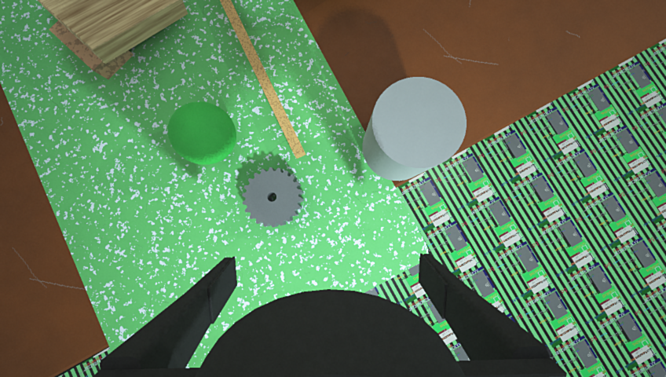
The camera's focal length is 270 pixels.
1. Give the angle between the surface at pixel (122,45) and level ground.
~90 deg
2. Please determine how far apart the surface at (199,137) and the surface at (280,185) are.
~6.4 centimetres
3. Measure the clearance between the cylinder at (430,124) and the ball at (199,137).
~9.7 centimetres
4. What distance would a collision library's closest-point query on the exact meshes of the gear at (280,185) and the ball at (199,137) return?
~2.3 centimetres
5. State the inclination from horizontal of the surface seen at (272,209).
~0 deg
